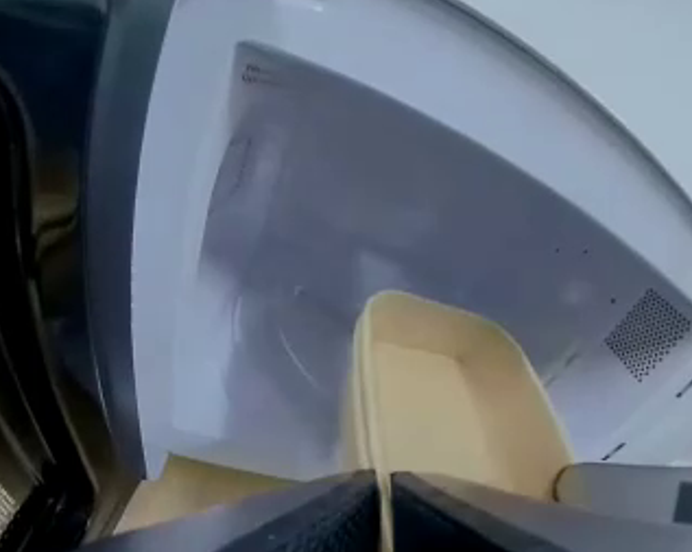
the container seen at (446, 389) z distance from camera (centimetres) ... 19
depth of the point at (472, 524) (centimetres) ... 6
the container seen at (446, 389) → the point at (669, 363) length (centimetres) ... 16
3D dist the point at (422, 337) to the point at (302, 367) (centimetres) ... 9
the point at (557, 75) z distance from camera (centimetres) ... 8
